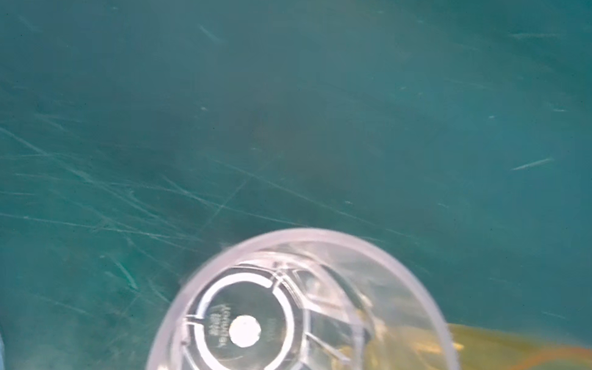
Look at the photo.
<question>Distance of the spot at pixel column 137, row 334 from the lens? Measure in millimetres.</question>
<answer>172 millimetres.</answer>
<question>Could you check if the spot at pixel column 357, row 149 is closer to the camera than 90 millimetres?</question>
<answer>No.</answer>
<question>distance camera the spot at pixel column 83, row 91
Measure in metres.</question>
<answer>0.171 metres.</answer>
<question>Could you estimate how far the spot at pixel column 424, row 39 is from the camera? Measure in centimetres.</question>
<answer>23.6 centimetres.</answer>
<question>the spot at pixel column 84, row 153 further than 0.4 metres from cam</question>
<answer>No.</answer>
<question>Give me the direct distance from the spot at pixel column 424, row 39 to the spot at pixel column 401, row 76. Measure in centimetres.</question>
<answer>2.3 centimetres.</answer>
